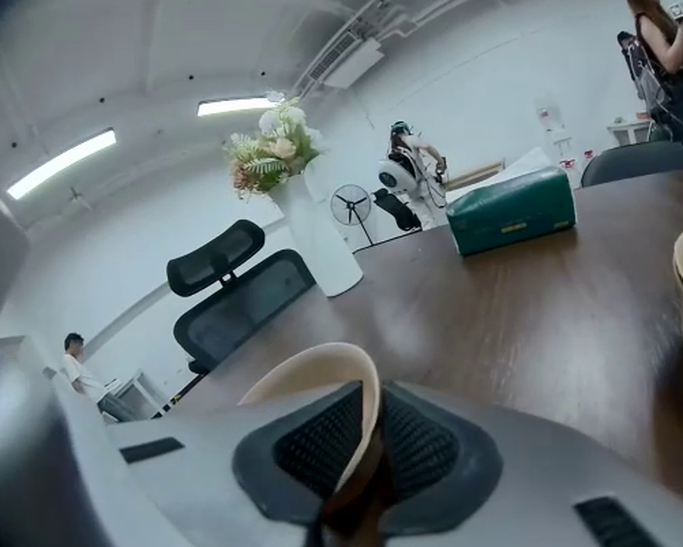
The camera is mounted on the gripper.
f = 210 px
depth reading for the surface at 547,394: 6.5 cm
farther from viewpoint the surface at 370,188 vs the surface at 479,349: the surface at 370,188
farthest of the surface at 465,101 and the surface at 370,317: the surface at 465,101
